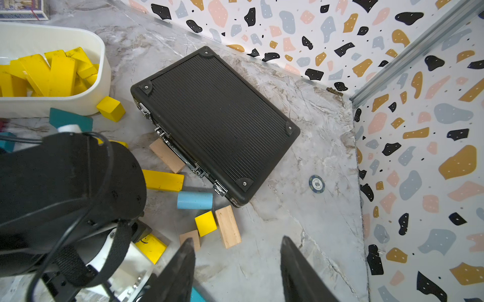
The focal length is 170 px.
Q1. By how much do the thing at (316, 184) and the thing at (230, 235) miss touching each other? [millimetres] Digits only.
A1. 198

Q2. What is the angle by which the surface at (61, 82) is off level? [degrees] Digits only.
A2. 19

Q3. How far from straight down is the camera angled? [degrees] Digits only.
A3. 28

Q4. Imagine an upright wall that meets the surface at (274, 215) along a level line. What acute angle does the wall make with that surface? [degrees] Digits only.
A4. 90

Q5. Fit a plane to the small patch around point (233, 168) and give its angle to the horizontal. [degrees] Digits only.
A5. 2

